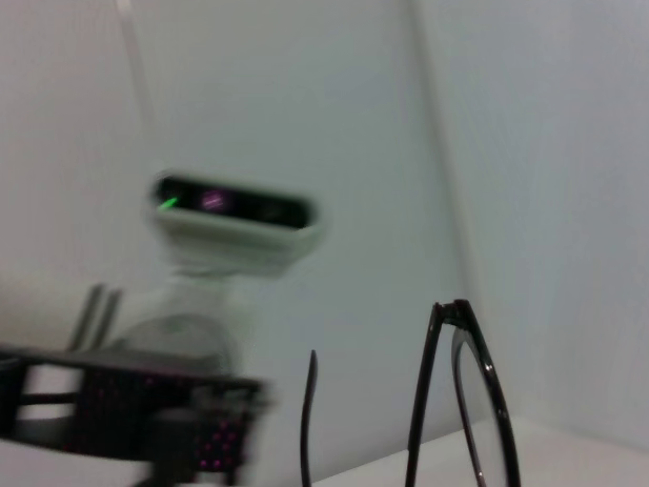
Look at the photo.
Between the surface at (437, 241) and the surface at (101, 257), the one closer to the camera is the surface at (101, 257).
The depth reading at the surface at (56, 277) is 677 mm.
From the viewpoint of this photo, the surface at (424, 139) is 791 mm away.
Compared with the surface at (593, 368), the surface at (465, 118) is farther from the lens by 122 mm.
